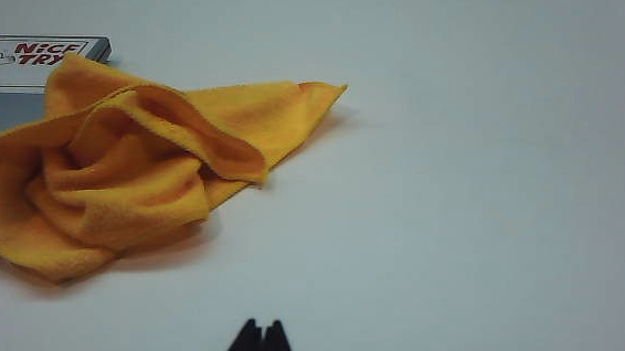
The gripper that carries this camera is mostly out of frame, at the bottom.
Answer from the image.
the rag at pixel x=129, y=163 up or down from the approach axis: down
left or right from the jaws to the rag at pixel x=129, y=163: left
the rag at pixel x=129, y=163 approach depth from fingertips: 0.173 meters
